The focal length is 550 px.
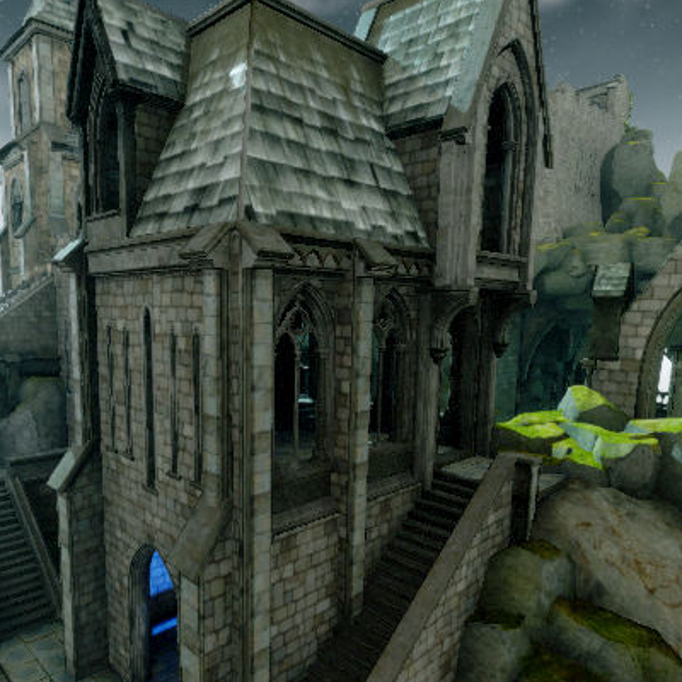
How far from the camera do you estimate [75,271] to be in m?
14.6

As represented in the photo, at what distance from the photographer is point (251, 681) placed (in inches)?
426

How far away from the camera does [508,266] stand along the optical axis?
17326 millimetres

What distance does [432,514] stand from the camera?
15502 millimetres

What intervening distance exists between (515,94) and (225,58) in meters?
8.45

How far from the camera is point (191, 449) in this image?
12118 mm

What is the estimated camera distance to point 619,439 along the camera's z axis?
1691 cm

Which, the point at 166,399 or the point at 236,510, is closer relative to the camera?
the point at 236,510

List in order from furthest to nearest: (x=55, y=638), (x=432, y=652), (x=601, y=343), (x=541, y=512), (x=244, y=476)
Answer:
1. (x=601, y=343)
2. (x=55, y=638)
3. (x=541, y=512)
4. (x=432, y=652)
5. (x=244, y=476)

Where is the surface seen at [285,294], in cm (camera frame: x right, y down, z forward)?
(-126, -99, 1197)

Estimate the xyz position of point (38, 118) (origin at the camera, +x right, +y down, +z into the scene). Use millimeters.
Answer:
(-16532, -12021, 29113)

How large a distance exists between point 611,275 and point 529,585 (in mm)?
12238

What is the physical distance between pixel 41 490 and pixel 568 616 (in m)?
20.5

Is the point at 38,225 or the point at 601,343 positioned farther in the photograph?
the point at 38,225

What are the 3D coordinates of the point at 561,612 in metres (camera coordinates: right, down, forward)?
(5.24, 6.58, 13.25)

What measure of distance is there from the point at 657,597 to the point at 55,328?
84.1ft

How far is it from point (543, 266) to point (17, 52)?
36629mm

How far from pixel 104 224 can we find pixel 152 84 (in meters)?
3.61

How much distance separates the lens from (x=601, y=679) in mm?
12442

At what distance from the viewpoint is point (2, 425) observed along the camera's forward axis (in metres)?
23.2

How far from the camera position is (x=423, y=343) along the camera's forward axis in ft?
52.1

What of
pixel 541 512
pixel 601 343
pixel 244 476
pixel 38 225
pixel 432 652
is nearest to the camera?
pixel 244 476

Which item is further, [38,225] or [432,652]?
[38,225]
